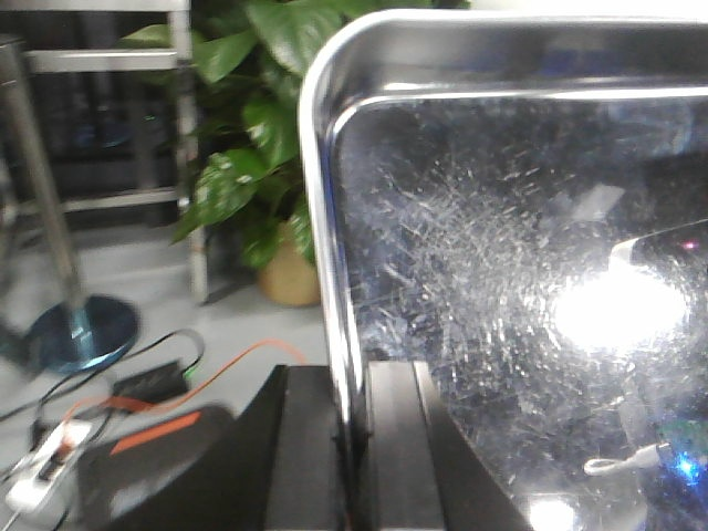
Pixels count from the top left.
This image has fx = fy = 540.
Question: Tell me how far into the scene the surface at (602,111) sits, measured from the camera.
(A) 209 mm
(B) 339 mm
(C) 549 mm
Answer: A

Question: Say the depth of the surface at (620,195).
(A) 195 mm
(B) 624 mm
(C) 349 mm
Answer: A

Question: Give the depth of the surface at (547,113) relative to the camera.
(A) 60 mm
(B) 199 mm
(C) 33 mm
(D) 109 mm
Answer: B

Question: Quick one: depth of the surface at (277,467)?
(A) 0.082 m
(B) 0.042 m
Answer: A

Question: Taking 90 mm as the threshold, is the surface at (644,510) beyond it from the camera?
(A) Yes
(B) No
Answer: A

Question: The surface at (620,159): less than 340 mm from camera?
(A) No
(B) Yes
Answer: B

